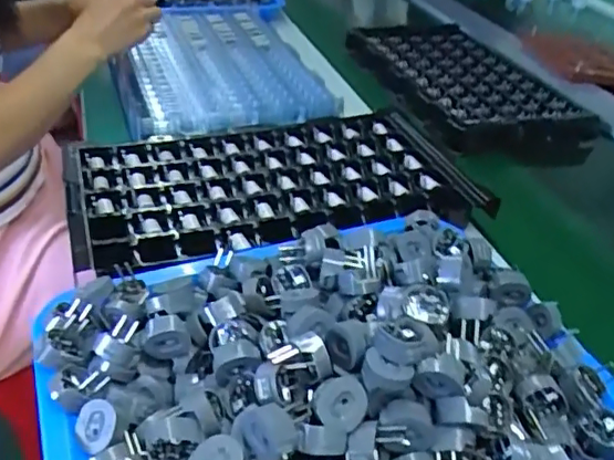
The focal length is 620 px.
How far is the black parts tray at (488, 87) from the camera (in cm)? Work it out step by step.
Edge pixels: (360, 27), (575, 165)
True span ≈ 33.9 cm
Apparent span = √((575 − 360)² + (165 − 27)²) = 255 px
Distance = focal length × true span / apparent span = 620 × 33.9 / 255 = 82.4 cm
